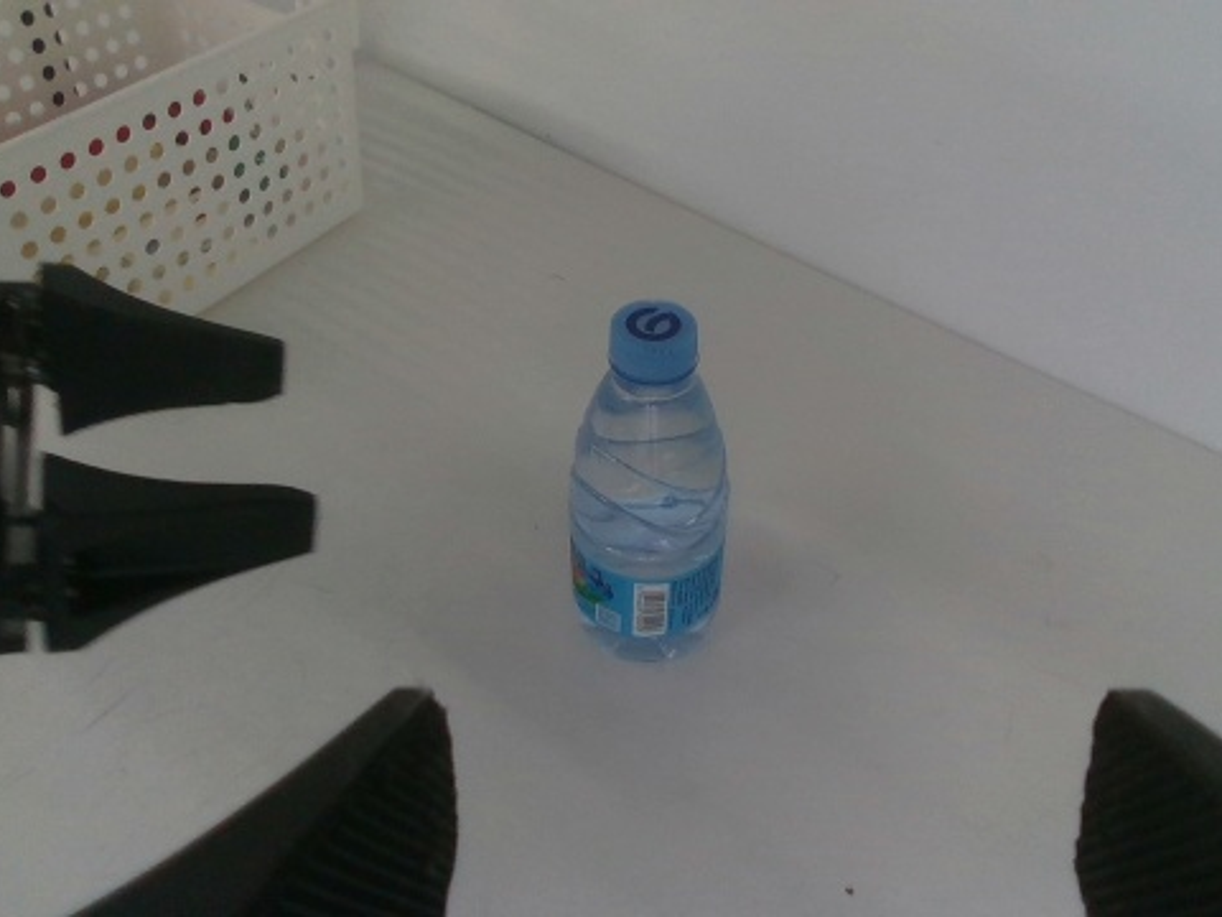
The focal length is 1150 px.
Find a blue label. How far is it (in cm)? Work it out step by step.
Location: (632, 607)
Endpoints: (574, 588), (719, 595)
Size in the image = sqrt((719 - 574)^2 + (595 - 588)^2) = 145 px
True size ≈ 6.1 cm
Depth = focal length * true size / size in the image = 1150 * 6.1 / 145 = 48.4 cm
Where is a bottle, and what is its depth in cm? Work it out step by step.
Location: (650, 449)
Endpoints: (571, 480), (726, 480)
Size in the image = 726 - 571 = 155 px
True size ≈ 5.9 cm
Depth = focal length * true size / size in the image = 1150 * 5.9 / 155 = 43.8 cm
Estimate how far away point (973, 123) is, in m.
0.610
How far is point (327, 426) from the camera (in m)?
0.602
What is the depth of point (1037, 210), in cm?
61.8
